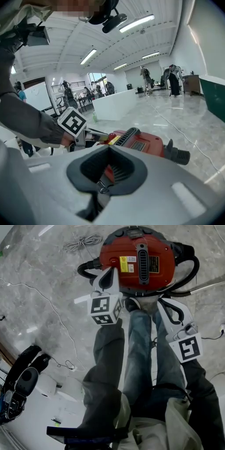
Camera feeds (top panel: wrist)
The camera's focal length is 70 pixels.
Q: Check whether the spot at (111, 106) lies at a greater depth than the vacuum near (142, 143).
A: Yes.
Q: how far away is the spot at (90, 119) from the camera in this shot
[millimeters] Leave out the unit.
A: 2142
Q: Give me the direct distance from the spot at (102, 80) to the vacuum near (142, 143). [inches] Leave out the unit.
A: 251.1
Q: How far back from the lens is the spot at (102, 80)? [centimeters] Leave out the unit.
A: 568.6
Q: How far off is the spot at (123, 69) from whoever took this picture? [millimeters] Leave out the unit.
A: 5603
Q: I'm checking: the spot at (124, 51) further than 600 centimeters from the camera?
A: No.
